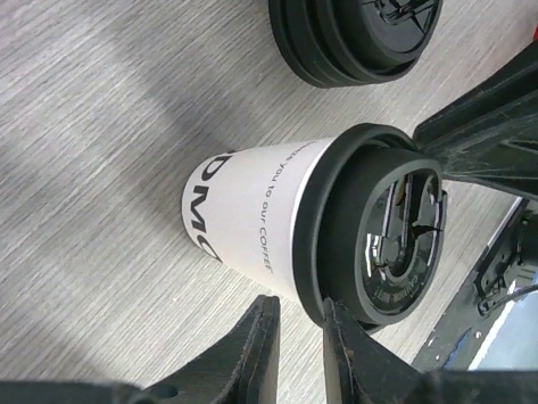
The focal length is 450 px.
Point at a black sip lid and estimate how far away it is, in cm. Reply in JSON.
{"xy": [347, 30], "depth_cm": 23.2}
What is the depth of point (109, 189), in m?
0.22
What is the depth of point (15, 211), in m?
0.20
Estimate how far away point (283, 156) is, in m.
0.18
